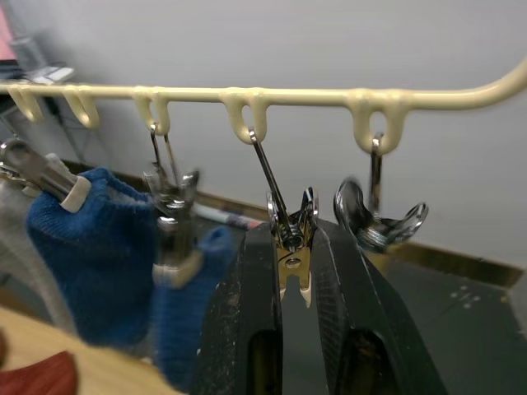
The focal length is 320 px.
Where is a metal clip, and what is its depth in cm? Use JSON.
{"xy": [291, 230], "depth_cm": 10.3}
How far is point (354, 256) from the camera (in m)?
0.077
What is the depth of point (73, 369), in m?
0.297
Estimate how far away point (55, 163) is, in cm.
15.3
